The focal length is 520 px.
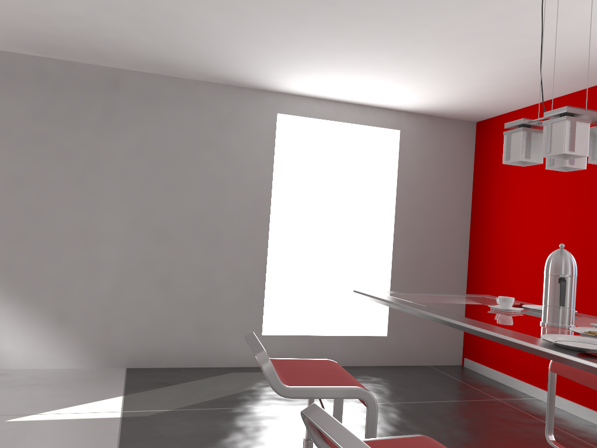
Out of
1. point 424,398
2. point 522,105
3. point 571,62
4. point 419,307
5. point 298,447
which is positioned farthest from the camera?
point 522,105

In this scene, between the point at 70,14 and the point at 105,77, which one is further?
the point at 105,77

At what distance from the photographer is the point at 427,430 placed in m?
3.49

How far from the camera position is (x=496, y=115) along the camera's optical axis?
17.1 ft

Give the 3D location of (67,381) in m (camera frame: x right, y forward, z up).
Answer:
(-1.80, 4.03, -1.23)

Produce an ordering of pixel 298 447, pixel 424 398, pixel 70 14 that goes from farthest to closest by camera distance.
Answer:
pixel 424 398 → pixel 70 14 → pixel 298 447

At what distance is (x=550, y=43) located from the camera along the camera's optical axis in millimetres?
3337

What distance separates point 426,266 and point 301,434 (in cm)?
263

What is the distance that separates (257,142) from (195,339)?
6.26 ft

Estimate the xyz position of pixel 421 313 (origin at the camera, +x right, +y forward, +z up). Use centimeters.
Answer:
(47, 198, -34)

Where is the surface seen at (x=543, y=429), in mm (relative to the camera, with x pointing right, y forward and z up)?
(1744, 3678, -1458)

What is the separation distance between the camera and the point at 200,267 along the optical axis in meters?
4.70

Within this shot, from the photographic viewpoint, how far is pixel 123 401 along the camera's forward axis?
3.67 meters

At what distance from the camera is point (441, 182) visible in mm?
5431

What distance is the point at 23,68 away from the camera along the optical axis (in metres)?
4.28

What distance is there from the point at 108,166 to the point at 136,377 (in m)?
1.80

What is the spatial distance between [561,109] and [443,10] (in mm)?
1536

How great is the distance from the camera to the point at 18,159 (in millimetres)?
4270

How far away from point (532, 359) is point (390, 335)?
133 cm

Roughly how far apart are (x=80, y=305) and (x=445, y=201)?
3.69 m

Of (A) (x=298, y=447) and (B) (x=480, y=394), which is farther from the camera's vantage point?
(B) (x=480, y=394)

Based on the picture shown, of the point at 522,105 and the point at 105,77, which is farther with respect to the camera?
the point at 522,105

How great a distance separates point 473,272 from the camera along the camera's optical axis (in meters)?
5.42
